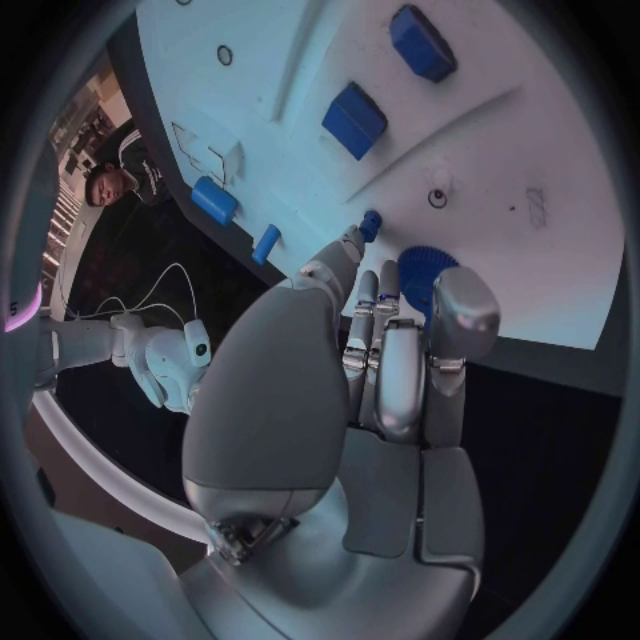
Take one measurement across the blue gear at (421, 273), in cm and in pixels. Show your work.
Actual span ≈ 4.1 cm
Edge pixels: (407, 300), (435, 248)
Apparent span = √((435 − 407)² + (300 − 248)²) = 59 px
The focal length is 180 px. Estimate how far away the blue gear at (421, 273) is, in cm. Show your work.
Distance = focal length × actual span ÷ apparent span = 180 × 4.1 ÷ 59 = 12.5 cm
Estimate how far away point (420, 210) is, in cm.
9.3
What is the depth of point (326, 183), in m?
0.11
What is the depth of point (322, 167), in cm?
9.9
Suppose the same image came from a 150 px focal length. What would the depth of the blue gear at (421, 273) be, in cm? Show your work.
Distance = focal length × actual span ÷ apparent span = 150 × 4.1 ÷ 59 = 10.4 cm
